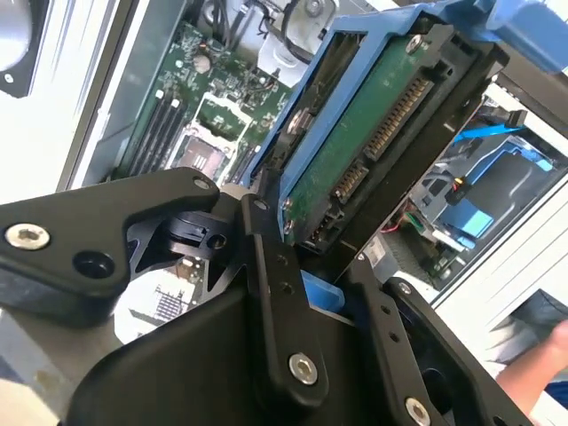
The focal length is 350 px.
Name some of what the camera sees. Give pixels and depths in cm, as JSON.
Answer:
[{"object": "disk", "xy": [373, 133], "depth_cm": 9.8}]

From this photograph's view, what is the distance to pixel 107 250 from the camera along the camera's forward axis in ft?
0.219

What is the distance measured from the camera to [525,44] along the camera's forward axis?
0.241 ft

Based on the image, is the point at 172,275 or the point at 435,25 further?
the point at 172,275

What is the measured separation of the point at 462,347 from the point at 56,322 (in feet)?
0.316

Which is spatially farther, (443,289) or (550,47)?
(443,289)

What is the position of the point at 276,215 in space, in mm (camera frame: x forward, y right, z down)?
(111, -3, 0)

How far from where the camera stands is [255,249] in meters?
0.087

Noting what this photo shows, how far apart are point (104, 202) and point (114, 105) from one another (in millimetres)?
291

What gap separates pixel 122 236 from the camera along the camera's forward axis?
7.1 centimetres

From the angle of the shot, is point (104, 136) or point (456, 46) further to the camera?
point (104, 136)

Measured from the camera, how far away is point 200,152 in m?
0.470

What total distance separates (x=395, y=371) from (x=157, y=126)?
17.67 inches

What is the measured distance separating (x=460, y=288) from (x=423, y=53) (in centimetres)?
36.8

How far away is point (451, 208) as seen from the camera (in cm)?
39.7

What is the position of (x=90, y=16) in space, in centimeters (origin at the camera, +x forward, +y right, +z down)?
(41.9, -23.4, -24.1)

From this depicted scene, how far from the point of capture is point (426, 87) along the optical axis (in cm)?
9.0

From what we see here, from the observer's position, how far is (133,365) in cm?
5.6
